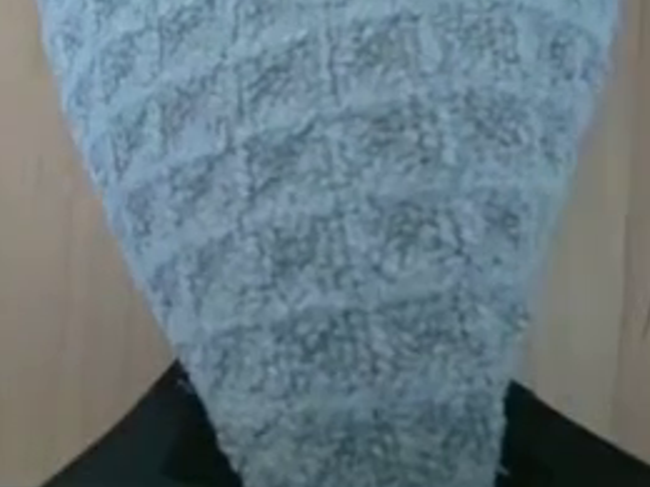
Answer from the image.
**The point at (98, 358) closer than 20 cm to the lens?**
yes

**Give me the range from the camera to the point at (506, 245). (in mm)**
81 mm

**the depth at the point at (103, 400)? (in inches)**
4.3 in

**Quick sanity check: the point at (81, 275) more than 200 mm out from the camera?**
no

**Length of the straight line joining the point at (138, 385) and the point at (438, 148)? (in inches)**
2.2 in

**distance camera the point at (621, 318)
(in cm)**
12.0 cm

